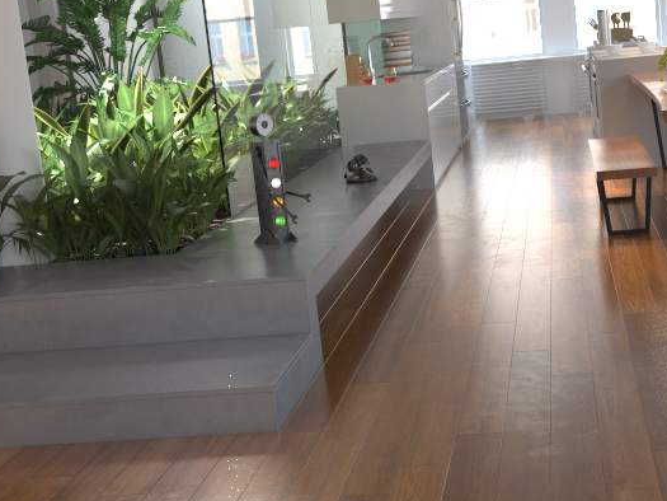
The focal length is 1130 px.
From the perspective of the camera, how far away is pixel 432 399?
3.80 m

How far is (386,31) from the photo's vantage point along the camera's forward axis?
1071 cm

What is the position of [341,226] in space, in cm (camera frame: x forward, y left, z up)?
(510, -4, 11)

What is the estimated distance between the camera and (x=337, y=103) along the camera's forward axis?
8429 mm

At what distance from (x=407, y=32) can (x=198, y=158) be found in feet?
14.7

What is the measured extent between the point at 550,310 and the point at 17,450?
7.06 ft

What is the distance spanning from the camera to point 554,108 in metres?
13.1

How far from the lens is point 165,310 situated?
14.2 ft

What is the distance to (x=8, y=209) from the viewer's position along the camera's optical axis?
5.07m

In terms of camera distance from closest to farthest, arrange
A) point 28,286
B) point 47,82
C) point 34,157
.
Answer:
point 28,286 < point 34,157 < point 47,82

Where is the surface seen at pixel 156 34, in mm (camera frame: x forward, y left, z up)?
(7871, 1212, 1489)

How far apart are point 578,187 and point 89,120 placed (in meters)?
3.46

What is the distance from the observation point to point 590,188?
7.60m

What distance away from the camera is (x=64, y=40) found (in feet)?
26.2

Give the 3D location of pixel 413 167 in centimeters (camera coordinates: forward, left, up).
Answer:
(730, -52, 54)

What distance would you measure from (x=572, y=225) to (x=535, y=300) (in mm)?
1648

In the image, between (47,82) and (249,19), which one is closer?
(249,19)

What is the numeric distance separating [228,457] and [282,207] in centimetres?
147

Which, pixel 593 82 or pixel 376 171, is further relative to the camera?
pixel 593 82

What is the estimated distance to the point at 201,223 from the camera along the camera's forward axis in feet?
17.5

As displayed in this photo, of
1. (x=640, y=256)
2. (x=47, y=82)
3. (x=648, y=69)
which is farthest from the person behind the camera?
(x=47, y=82)

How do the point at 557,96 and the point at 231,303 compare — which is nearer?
the point at 231,303

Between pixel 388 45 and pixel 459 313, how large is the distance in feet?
16.6
